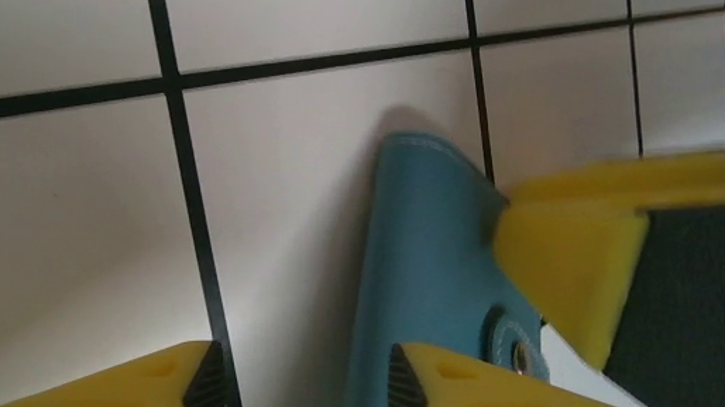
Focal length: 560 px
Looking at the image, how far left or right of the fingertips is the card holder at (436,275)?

Right 3.3 centimetres

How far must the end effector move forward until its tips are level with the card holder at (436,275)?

Approximately 4.5 centimetres

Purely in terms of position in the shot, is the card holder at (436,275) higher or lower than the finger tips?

Higher

